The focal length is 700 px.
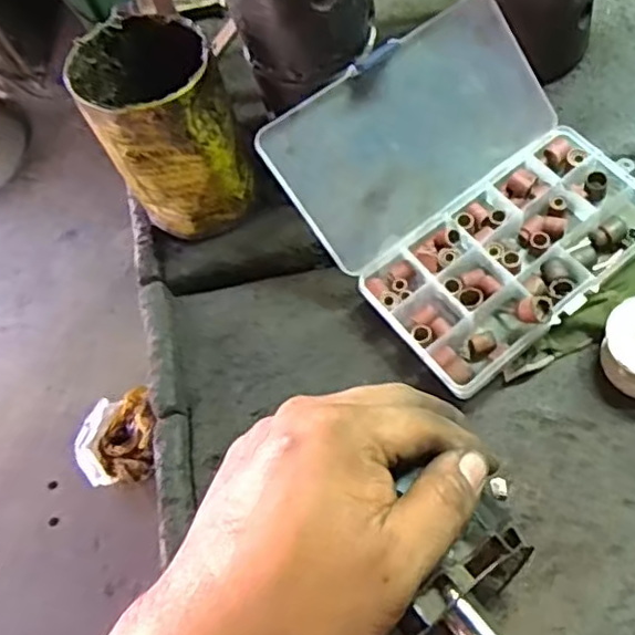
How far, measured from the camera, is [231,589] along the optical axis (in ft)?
0.86

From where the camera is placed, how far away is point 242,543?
26.7 cm

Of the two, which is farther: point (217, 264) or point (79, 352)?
point (79, 352)

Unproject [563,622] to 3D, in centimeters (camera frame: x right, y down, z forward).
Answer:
(12.1, 14.9, 32.8)

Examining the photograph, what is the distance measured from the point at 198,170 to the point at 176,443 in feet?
0.51

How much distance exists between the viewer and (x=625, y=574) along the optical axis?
1.094ft

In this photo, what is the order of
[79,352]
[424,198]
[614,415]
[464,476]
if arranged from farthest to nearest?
[79,352]
[424,198]
[614,415]
[464,476]

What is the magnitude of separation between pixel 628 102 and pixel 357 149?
20.3cm

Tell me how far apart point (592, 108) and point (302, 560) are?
0.37 meters

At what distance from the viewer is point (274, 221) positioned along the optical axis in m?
0.48

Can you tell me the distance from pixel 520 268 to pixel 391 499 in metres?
0.19

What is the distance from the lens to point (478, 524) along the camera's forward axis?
0.948 feet

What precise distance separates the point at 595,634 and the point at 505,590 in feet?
0.16

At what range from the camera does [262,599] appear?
25.6 cm

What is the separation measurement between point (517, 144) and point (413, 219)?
0.09 m

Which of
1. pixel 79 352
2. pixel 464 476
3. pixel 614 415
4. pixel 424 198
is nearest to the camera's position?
pixel 464 476

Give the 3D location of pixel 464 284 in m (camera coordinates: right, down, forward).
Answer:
(0.088, -0.019, 0.406)

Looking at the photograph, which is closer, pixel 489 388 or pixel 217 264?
pixel 489 388

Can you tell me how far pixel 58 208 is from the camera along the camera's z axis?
71.98 inches

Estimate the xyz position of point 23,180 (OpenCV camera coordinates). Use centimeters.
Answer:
(-67.5, -33.0, 187.7)

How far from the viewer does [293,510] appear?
26.2 cm

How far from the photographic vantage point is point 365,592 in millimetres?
254

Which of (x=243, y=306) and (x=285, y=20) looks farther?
(x=243, y=306)
